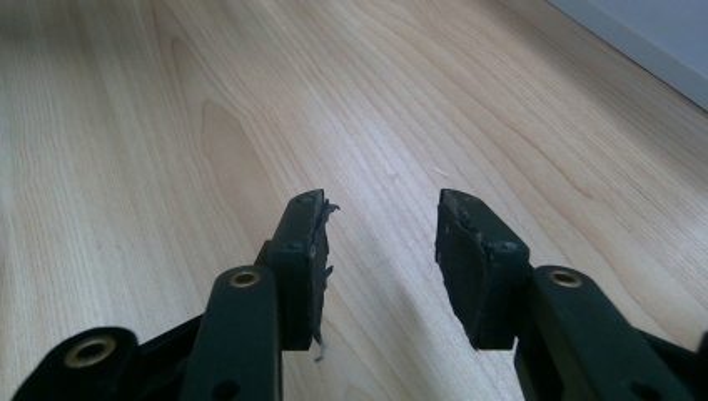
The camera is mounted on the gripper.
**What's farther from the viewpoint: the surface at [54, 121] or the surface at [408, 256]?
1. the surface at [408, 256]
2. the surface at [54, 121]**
2

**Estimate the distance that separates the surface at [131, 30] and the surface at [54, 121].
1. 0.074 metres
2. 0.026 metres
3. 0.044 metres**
1

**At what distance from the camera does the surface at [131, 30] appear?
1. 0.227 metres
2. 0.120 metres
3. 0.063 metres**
1

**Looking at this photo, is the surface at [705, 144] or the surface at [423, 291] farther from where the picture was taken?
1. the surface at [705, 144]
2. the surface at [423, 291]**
1

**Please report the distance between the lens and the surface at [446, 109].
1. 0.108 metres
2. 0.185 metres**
2

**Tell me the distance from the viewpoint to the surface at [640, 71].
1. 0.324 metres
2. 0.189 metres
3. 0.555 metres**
2

